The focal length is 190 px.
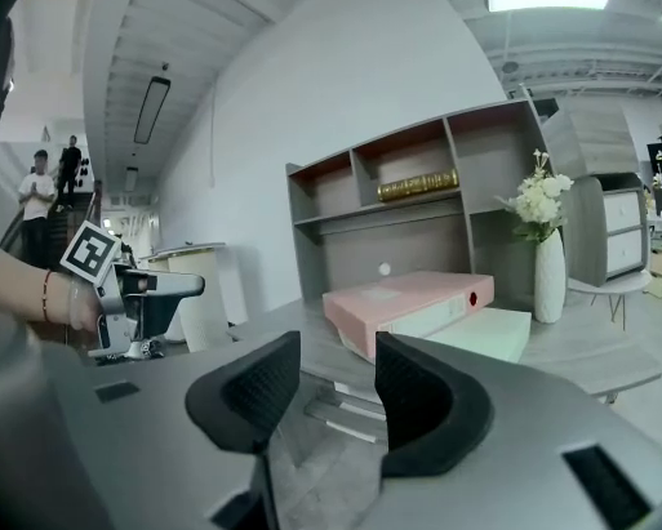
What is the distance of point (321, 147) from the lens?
78.7 centimetres

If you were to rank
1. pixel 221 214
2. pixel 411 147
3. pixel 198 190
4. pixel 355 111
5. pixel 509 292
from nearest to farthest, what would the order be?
pixel 509 292
pixel 411 147
pixel 355 111
pixel 221 214
pixel 198 190

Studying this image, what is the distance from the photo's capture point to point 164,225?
2.726 metres

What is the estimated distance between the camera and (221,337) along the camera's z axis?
1.099 m

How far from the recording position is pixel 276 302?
1.153 meters

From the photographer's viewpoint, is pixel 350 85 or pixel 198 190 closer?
pixel 350 85

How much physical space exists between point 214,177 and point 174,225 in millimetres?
1509

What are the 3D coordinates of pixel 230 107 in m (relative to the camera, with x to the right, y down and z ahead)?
(-0.835, -1.242, 1.172)

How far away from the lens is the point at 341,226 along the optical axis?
2.563ft

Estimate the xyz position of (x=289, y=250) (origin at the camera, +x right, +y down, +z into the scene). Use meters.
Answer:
(-0.217, -0.072, 1.011)

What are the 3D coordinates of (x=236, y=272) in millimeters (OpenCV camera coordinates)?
(-696, 68, 1376)

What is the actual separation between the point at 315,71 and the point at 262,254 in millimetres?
1076

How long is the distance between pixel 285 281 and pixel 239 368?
1021mm

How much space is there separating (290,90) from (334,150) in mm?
529

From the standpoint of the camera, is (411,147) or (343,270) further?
(343,270)

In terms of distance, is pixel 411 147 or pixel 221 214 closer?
pixel 411 147

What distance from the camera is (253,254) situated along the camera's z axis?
1.207 meters

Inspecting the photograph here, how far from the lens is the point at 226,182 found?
1.292 metres

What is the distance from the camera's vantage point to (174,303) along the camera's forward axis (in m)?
0.264

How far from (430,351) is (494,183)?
2.132 ft

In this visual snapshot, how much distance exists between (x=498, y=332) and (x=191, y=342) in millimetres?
1377

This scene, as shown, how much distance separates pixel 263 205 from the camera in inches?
42.33

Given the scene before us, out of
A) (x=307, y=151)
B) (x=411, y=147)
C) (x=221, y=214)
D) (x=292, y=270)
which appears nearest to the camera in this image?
(x=411, y=147)
